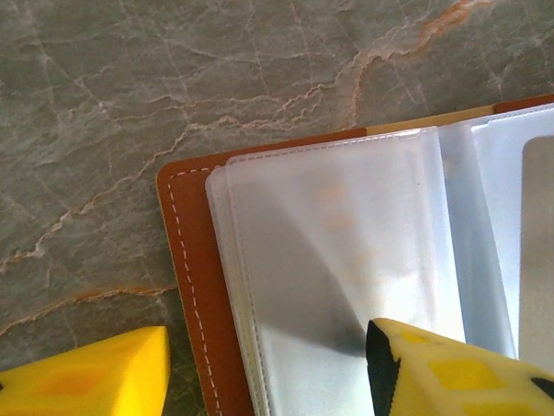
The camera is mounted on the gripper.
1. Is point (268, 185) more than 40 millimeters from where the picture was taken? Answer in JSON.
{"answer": true}
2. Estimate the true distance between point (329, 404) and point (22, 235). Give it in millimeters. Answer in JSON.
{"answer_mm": 88}
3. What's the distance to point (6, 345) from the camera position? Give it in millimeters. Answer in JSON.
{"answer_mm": 85}
